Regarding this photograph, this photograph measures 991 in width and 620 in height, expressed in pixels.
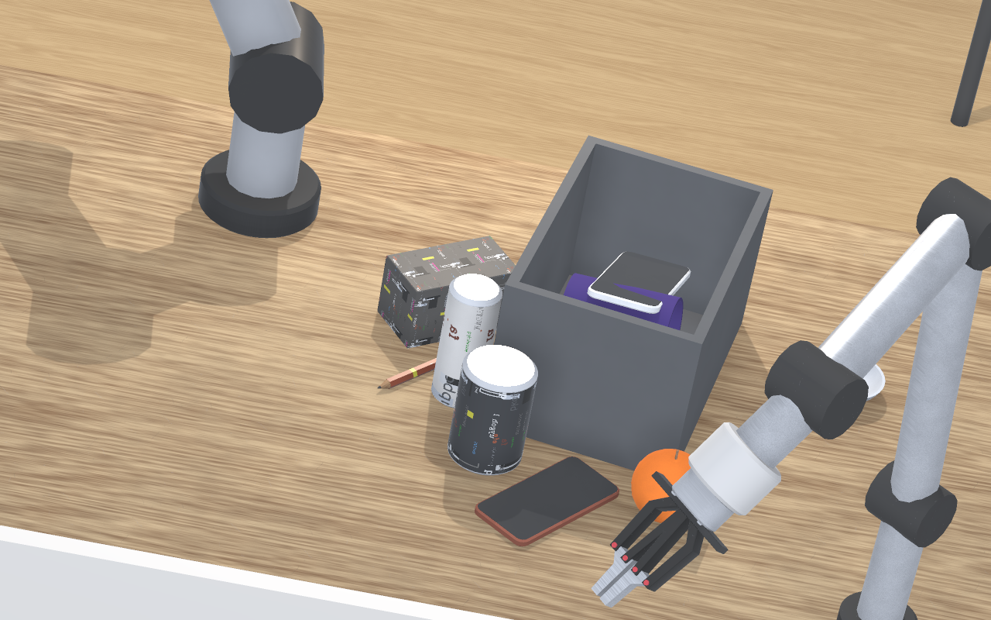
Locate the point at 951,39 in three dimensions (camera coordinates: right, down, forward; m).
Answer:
(0.728, -0.431, 5.730)

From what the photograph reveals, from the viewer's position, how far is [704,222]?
371.2 cm

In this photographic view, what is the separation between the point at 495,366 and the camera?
3461 mm

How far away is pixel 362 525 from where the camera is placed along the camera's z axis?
341.0cm

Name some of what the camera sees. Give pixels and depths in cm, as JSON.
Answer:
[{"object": "box", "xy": [430, 282], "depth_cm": 362.5}, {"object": "phone", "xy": [639, 277], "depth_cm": 364.0}]

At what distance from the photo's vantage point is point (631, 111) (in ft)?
17.747

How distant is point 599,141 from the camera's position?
12.154 feet

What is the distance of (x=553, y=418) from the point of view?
353.7 cm

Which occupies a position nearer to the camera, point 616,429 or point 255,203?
point 616,429

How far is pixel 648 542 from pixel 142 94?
48.17 inches

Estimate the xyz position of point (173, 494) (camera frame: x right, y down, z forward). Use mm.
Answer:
(-305, 175, 3404)

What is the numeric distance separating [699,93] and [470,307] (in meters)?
2.032

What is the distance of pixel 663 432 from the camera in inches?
138.08

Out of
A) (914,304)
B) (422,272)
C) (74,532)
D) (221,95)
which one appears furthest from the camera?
(221,95)

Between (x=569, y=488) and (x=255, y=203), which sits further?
(x=255, y=203)

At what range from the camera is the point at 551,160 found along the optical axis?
5.264 meters

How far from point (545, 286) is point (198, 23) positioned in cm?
188.6

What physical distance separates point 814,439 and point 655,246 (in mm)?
276
